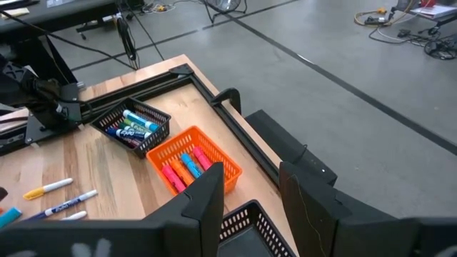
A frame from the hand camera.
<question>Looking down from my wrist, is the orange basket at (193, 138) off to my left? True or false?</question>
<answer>true</answer>
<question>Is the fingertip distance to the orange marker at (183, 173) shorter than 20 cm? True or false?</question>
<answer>false</answer>
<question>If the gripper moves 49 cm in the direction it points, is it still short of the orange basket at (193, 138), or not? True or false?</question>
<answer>false</answer>
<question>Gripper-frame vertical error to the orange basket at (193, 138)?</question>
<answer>down 13.1 cm</answer>
